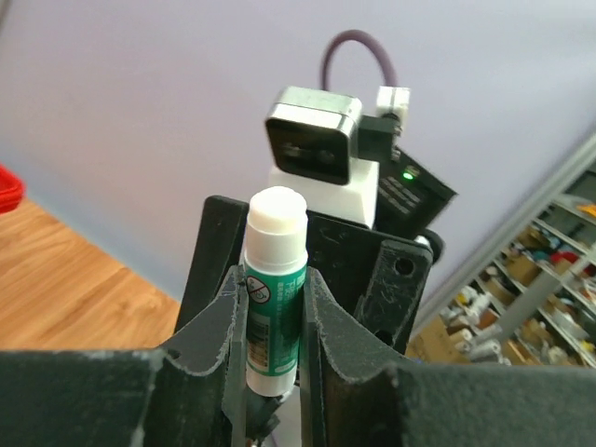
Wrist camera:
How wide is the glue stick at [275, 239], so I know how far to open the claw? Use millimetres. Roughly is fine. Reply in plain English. About 16 millimeters.
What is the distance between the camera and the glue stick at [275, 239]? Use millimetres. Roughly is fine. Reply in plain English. It's roughly 111 millimeters from the lens.
